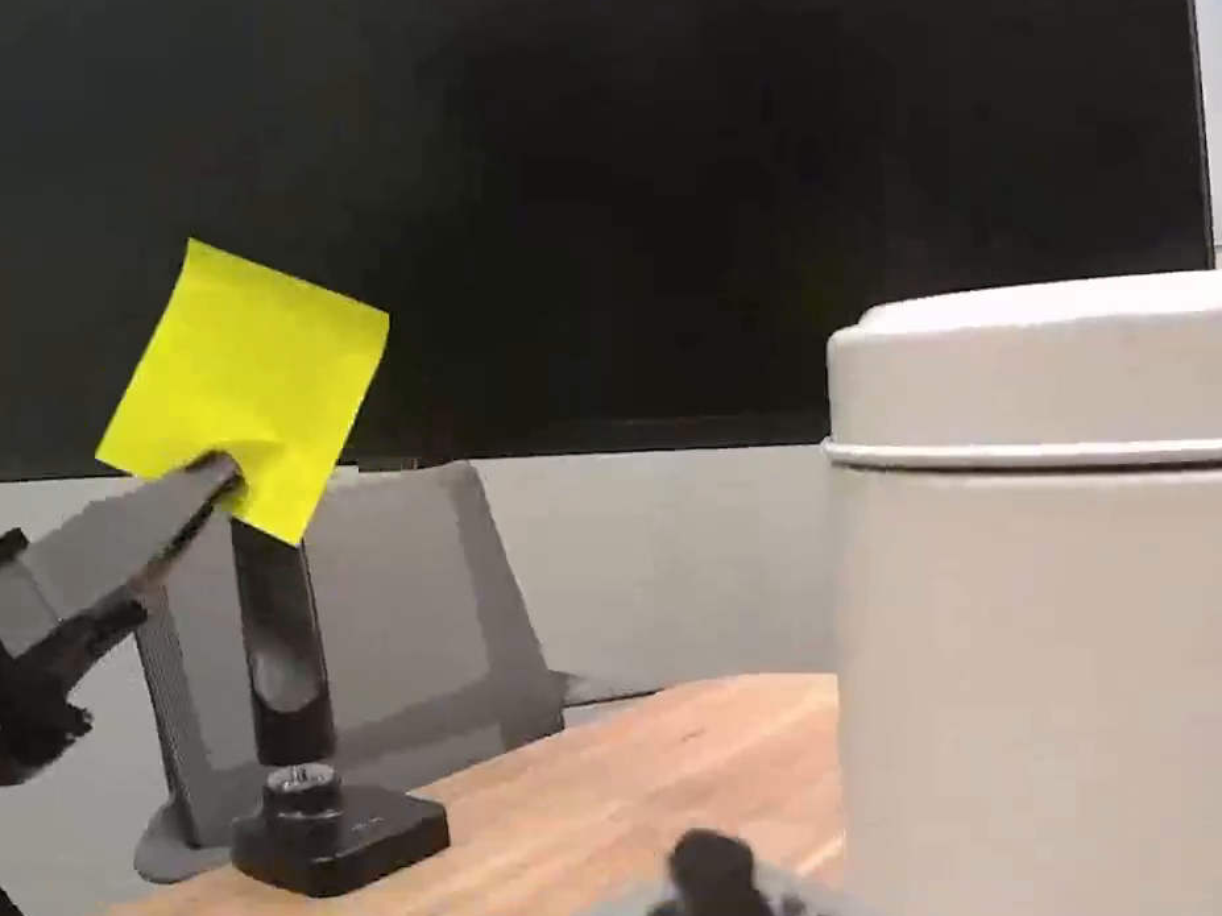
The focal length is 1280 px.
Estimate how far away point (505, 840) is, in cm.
74.4
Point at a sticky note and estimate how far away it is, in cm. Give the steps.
Location: (261, 360)
Endpoints: (146, 345), (347, 432)
Span in pixels = √((347 - 146)² + (432 - 345)²) = 219 px
Real span ≈ 6.8 cm
Depth = focal length · real span / span in pixels = 1280 · 6.8 / 219 = 39.7 cm
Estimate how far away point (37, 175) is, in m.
0.747
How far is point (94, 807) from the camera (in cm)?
192.9
